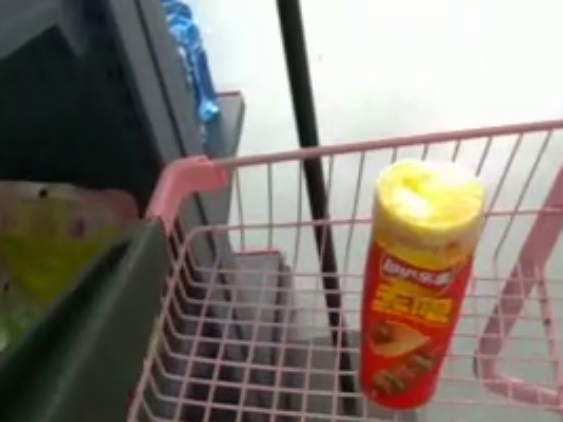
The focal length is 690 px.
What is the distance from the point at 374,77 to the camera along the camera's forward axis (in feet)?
6.724

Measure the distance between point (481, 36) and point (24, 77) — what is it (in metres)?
1.797

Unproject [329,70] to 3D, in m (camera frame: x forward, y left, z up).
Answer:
(2.094, -0.149, 0.415)

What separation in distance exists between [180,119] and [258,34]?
1.675 meters

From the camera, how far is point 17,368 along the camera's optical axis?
0.300ft

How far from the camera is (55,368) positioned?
0.092 metres

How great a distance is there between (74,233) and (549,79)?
1667mm

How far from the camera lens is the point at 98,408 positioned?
9.6cm

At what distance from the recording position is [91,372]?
9.5cm

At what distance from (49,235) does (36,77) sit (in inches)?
5.28

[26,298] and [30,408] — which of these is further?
[26,298]

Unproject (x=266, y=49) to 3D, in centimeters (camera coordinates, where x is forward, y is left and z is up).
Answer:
(221.2, 3.9, 49.7)

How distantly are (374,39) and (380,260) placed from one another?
6.031ft

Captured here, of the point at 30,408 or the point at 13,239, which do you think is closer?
the point at 30,408

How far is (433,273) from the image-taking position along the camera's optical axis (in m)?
0.425

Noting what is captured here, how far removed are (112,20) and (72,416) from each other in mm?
498

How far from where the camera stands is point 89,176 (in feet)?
2.072

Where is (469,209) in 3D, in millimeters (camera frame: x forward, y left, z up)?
(404, -112, 1)

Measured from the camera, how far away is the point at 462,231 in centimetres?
40.1

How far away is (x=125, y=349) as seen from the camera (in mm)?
108
